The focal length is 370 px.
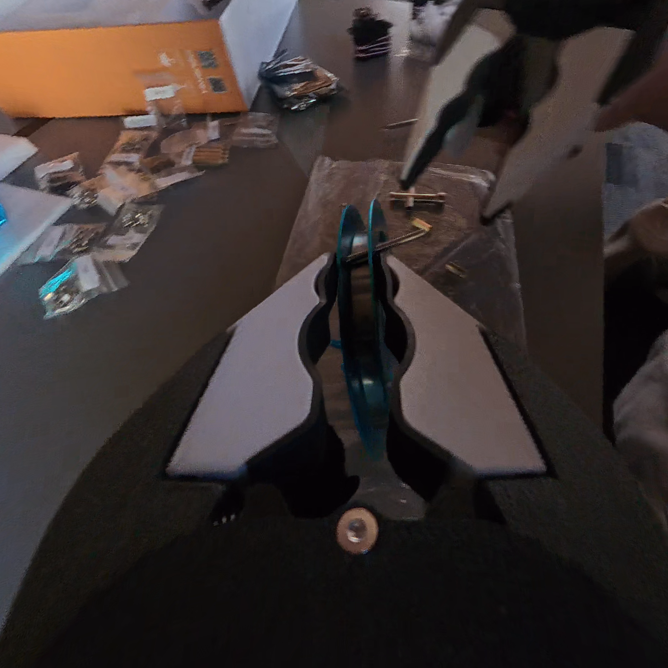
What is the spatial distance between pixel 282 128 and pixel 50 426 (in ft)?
1.050

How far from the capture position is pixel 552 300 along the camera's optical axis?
9.67 inches

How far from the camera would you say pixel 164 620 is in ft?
0.162

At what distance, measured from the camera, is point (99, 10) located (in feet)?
1.348

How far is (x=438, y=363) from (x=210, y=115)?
427 mm

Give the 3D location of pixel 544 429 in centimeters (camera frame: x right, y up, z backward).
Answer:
(4.0, -1.8, -7.0)

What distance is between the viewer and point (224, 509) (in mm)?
64

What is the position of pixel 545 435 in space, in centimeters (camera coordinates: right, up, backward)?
(4.0, -1.9, -6.9)

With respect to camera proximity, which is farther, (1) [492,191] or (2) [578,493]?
(1) [492,191]

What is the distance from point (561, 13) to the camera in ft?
0.499

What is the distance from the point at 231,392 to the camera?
3.18 inches

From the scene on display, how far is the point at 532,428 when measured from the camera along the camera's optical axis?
0.070 m

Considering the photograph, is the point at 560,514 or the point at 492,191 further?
the point at 492,191

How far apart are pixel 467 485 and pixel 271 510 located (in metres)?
0.032

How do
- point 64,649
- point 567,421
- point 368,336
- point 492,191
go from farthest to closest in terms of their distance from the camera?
point 492,191 → point 368,336 → point 567,421 → point 64,649

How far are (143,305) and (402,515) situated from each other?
0.735ft

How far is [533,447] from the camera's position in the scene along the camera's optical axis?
0.067 meters

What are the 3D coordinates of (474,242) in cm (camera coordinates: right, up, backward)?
(11.0, 7.3, -27.6)

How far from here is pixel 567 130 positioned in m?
0.139

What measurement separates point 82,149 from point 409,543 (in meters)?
0.482

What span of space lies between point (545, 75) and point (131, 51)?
0.376m

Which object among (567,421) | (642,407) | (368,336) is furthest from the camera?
(642,407)
